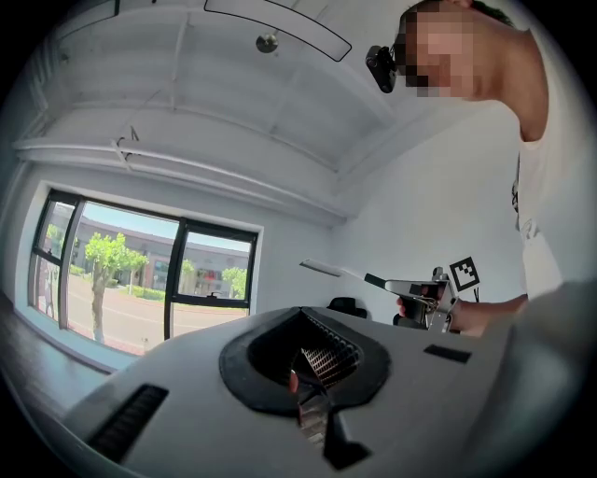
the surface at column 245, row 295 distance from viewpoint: 1623 millimetres.
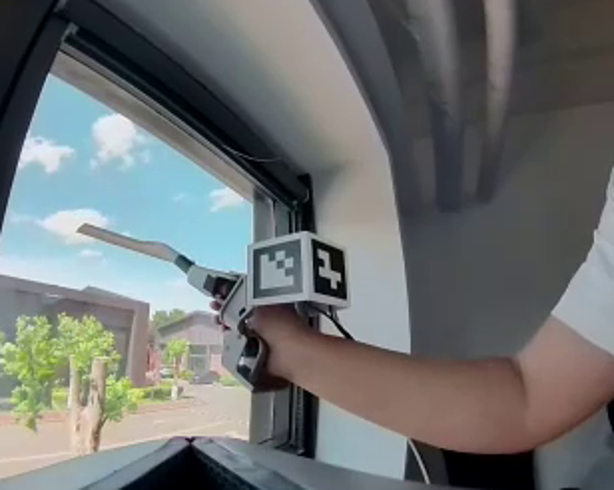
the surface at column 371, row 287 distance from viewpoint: 913 millimetres.
